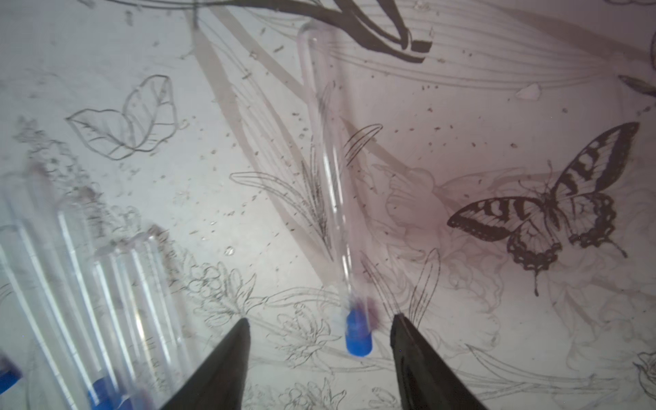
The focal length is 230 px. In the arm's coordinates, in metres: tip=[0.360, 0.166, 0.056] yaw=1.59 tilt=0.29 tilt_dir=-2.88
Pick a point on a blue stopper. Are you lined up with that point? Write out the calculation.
Blue stopper: at (358, 335)
Where the gripper would land: (329, 278)
Gap right in the picture: about 0.019 m
Gap up in the picture: about -0.034 m
Picture right, in the arm's axes = (cos(yaw), sin(yaw)) = (cos(1.59), sin(1.59)) = (-0.019, 1.000)
Picture up, in the arm's axes = (-sin(yaw), cos(yaw)) = (-1.000, -0.019)
Move = gap right * picture right + gap up * picture up = 0.019 * (-0.019, 1.000) + (-0.034) * (-1.000, -0.019) = (0.034, 0.020) m
Goal = tip + move = (0.360, 0.166) + (0.034, 0.020) = (0.394, 0.186) m
Distance to move = sqrt(0.034^2 + 0.020^2) = 0.039 m
Lined up (within 0.02 m)? 0.039 >= 0.02, so no
